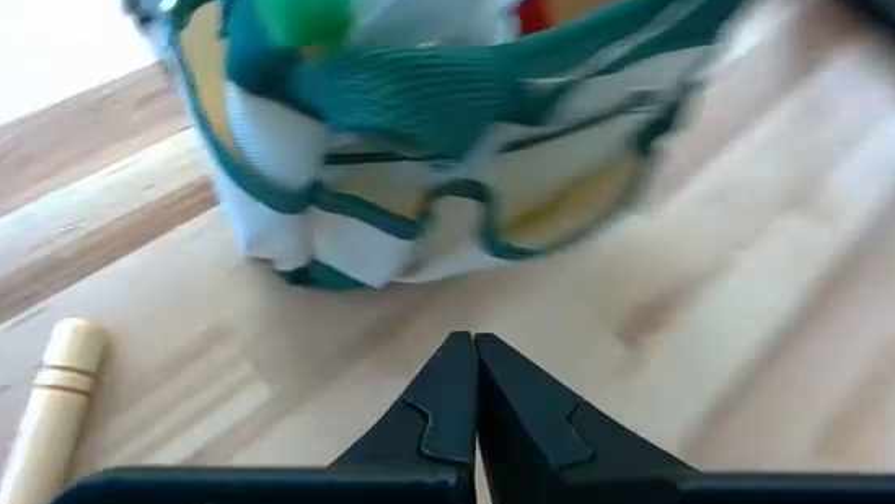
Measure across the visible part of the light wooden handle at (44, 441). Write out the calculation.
Real span ~ 1.9 cm
Opposite edges: (16, 432), (71, 451)
Apparent span = sqrt((71 - 16)**2 + (451 - 432)**2) = 58 px
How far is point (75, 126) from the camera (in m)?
0.246
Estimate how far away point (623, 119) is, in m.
0.162
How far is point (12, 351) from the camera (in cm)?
20.5
